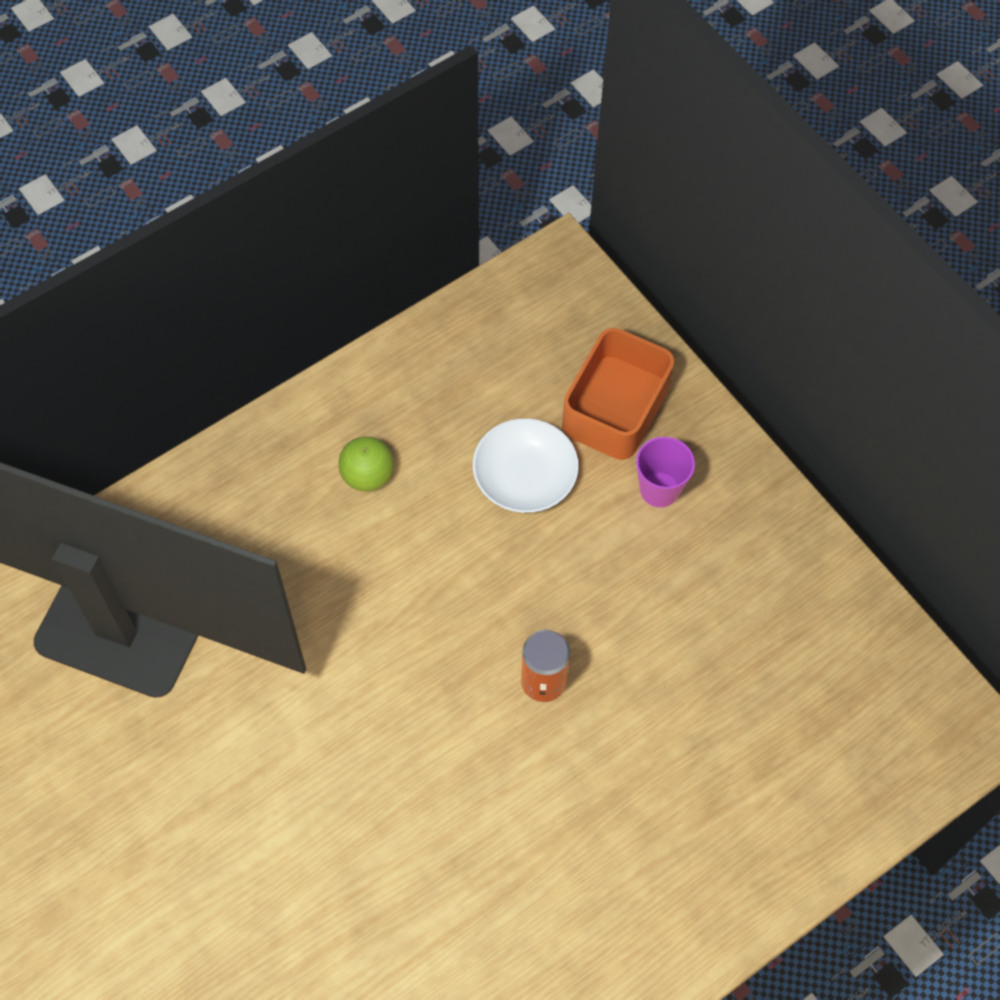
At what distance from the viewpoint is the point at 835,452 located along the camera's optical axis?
254.4cm

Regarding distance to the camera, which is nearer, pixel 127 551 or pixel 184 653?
pixel 127 551

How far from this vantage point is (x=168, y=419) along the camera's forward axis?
9.937ft

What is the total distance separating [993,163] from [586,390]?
174.6 cm

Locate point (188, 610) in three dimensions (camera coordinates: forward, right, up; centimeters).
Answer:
(223.8, -41.7, -14.8)

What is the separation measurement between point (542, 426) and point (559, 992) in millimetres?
835

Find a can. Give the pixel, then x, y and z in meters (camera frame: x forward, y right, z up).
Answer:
[545,665], at (2.278, 0.062, -0.226)

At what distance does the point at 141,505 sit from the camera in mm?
2515

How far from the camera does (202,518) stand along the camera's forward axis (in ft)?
8.223

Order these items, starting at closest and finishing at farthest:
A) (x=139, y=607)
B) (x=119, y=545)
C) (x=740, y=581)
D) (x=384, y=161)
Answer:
(x=119, y=545) < (x=139, y=607) < (x=740, y=581) < (x=384, y=161)

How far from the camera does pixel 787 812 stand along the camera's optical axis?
2316mm

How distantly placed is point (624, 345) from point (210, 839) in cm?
96.5

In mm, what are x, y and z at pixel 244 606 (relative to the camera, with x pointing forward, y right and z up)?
(2136, -326, -136)

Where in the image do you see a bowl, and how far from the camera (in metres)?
(525, 465), 2.545 metres

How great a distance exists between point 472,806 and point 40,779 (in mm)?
603

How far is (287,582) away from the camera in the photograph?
8.076 feet

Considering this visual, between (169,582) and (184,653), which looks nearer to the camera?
(169,582)

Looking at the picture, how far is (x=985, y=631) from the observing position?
2.449 metres

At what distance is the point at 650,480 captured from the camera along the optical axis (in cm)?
253.6
